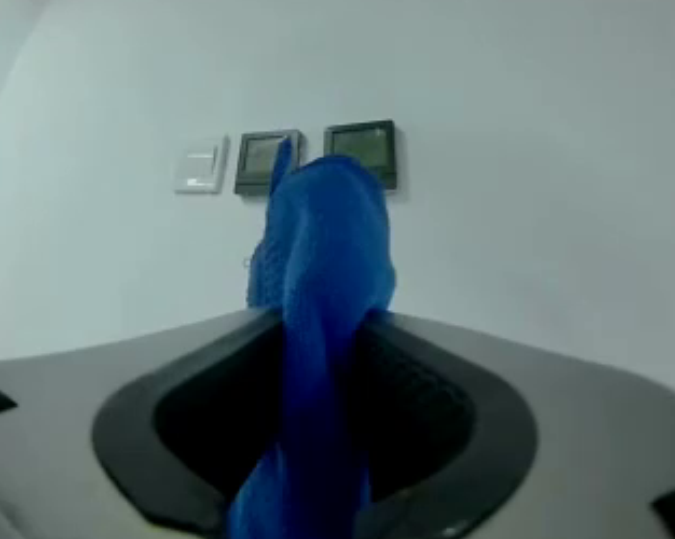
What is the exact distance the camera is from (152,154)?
47.9 cm

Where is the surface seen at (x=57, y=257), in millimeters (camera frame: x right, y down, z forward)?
(-552, 19, 544)

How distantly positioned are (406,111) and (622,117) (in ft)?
0.815

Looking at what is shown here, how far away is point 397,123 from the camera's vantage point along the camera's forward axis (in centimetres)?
35.0

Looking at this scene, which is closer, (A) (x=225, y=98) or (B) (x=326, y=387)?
(B) (x=326, y=387)

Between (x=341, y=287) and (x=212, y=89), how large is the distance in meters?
0.492

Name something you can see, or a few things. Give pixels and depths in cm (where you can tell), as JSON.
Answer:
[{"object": "cloth", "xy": [315, 361], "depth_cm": 10.4}, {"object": "panels", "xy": [361, 154]}]

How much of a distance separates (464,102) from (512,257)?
7.08 inches

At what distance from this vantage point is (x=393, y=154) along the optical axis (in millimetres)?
339

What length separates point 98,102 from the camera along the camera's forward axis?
54.6 cm

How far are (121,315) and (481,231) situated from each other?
1.698 ft

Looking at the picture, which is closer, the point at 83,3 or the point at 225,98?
the point at 225,98

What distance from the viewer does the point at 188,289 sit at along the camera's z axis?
1.431ft

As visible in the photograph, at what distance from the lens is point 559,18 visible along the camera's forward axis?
0.914ft

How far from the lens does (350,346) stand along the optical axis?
109 mm

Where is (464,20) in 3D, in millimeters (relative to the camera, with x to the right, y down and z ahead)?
(175, -309, 321)

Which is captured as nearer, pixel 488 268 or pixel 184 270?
pixel 488 268

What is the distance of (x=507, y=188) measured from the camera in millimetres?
308
